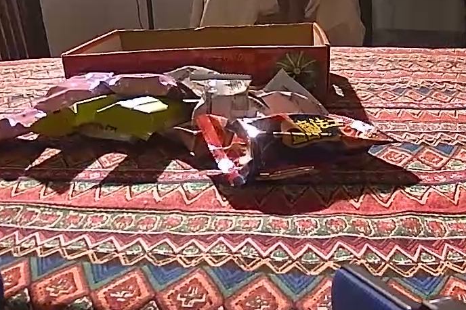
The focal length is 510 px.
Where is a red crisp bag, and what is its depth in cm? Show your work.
Position in the image: (290, 144)
Opposite edges: (209, 150), (369, 148)
Size in pixels = √((369 − 209)² + (150 − 148)²) = 160 px
True size ≈ 13.0 cm
Depth = focal length × true size / size in pixels = 510 × 13.0 / 160 = 41.4 cm
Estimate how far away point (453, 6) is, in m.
2.049
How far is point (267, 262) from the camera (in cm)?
28.4
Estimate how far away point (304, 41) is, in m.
0.763
